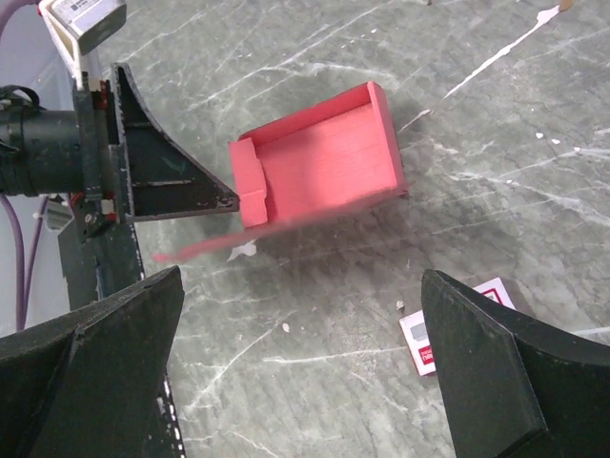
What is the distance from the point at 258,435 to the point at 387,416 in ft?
0.35

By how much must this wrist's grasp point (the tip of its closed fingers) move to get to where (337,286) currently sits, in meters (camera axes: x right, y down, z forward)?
(0.026, 0.026, 0.164)

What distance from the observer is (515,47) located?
0.29 metres

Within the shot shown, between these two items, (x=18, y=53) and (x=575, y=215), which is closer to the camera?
(x=575, y=215)

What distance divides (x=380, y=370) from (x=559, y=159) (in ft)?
0.59

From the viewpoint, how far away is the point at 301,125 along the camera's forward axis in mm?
340

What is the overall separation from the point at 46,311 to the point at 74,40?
14.56 inches

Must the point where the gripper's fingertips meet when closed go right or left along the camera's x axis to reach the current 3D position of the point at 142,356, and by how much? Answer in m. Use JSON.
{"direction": "left", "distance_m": 0.044}

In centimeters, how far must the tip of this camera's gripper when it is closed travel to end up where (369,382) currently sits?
16.5

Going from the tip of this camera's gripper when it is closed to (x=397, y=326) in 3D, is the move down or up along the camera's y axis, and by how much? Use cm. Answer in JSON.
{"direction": "down", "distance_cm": 4.9}

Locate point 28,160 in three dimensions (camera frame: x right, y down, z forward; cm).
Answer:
(-17.5, -4.3, 26.5)

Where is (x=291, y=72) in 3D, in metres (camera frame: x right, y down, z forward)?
(-0.013, -0.151, 0.399)

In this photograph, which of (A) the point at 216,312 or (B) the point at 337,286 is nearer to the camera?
(B) the point at 337,286

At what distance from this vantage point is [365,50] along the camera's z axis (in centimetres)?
35.9

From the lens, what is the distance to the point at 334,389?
0.29m

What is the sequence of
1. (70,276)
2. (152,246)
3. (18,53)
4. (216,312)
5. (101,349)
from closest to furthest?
(101,349) < (216,312) < (152,246) < (70,276) < (18,53)

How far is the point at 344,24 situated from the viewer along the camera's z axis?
0.38 meters

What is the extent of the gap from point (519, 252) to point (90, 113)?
28.3cm

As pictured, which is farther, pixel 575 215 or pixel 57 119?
pixel 57 119

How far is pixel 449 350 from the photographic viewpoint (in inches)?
4.58

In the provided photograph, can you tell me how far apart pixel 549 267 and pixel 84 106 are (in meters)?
0.30

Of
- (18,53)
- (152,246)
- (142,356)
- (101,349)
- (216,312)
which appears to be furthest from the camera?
(18,53)

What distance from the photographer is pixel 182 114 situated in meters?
0.47

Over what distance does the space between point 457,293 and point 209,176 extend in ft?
0.75

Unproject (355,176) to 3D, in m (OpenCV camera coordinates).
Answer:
(0.039, -0.040, 0.318)

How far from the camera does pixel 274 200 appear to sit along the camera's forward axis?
0.35m

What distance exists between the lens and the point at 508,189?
266 mm
